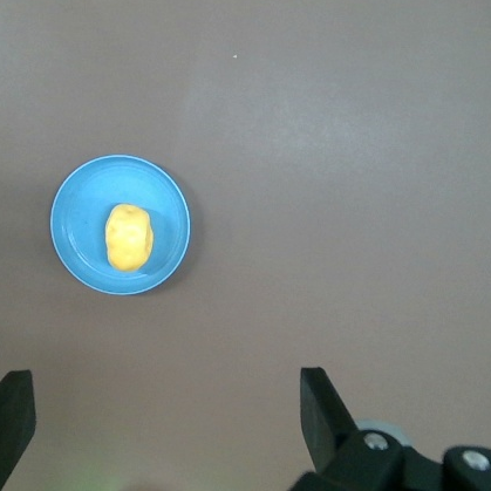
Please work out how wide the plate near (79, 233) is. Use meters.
approximately 0.199 meters

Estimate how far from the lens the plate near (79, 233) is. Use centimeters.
approximately 65.7 centimeters

